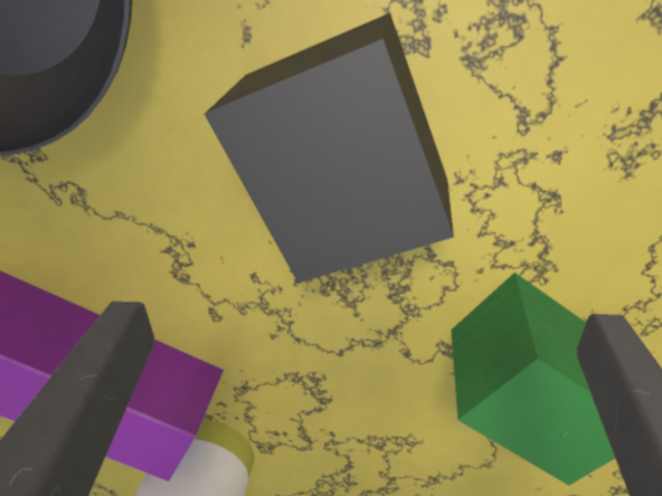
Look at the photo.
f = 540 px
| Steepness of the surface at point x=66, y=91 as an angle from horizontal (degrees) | 47 |
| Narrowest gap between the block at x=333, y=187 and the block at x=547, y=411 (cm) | 5.6 |
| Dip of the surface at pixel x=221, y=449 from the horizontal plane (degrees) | 89 |
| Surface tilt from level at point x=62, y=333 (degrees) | 90 |
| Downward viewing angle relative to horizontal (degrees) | 58 |
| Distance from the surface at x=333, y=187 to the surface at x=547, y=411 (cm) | 12.3 |
